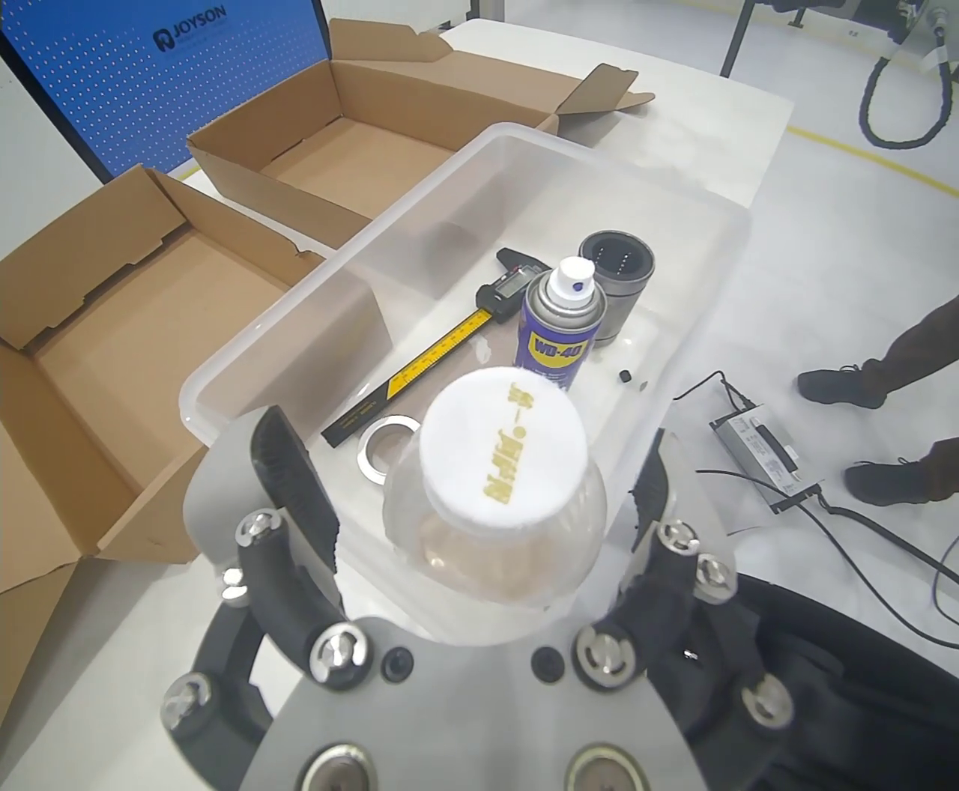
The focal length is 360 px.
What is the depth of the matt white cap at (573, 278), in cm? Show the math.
True span ≈ 2.4 cm
Endpoints: (562, 306), (581, 258)
Span in the image = √((581 - 562)² + (306 - 258)²) = 52 px
Distance = focal length · true span / span in the image = 360 · 2.4 / 52 = 16.6 cm
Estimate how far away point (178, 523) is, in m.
0.202
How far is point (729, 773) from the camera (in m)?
0.052
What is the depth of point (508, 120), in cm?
36.0
